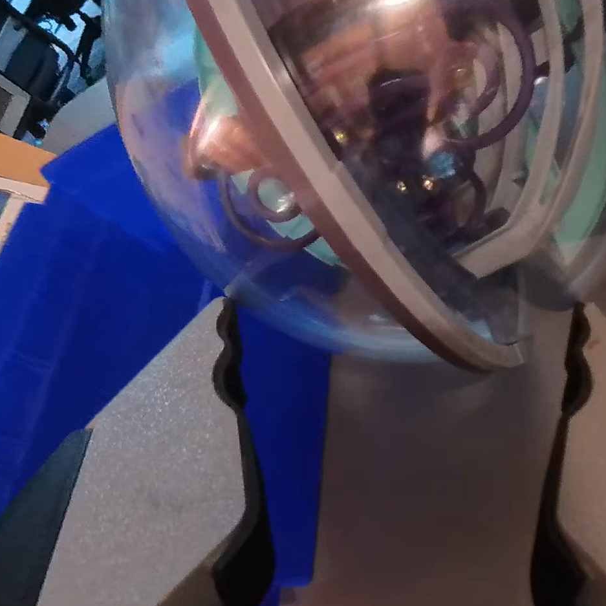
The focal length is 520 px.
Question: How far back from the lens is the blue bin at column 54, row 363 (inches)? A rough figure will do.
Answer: Roughly 15 inches

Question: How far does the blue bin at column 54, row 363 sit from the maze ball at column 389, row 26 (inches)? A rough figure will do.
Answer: Roughly 14 inches

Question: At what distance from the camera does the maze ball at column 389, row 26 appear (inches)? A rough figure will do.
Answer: Roughly 3 inches

